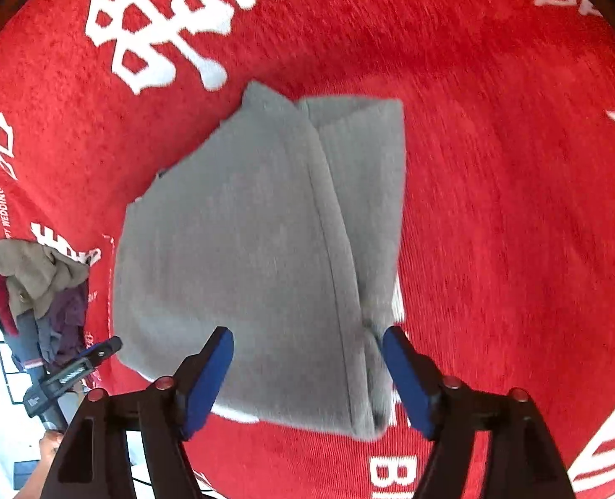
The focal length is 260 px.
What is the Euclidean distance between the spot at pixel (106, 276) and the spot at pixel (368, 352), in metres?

0.712

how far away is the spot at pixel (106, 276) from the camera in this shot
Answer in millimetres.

547

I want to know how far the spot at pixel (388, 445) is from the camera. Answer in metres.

0.133

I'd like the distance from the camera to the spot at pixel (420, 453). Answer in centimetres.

12.0

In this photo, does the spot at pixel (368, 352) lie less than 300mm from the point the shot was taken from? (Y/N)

Y

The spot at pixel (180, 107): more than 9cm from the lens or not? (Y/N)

Y

